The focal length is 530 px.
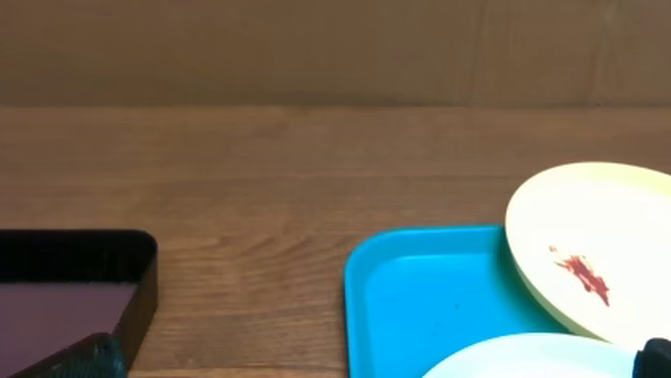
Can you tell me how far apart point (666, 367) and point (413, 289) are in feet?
0.866

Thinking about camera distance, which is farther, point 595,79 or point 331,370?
point 595,79

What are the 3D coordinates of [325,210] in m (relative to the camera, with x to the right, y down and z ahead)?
(-0.008, 0.018, 0.431)

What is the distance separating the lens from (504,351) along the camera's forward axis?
0.271 meters

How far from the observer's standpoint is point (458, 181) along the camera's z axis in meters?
0.463

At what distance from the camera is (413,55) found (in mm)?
576

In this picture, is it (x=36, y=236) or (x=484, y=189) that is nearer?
(x=36, y=236)

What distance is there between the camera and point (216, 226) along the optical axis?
414 mm

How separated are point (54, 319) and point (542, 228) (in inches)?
12.52

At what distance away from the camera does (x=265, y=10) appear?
1.819 feet

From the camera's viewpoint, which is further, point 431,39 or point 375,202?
point 431,39

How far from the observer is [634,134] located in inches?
21.25

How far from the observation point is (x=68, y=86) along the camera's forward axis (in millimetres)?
617

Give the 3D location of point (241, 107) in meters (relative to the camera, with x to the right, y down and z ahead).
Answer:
(-0.107, -0.094, 0.611)

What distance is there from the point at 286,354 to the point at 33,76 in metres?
0.489

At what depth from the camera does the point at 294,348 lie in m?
0.311

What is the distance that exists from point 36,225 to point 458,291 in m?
0.323
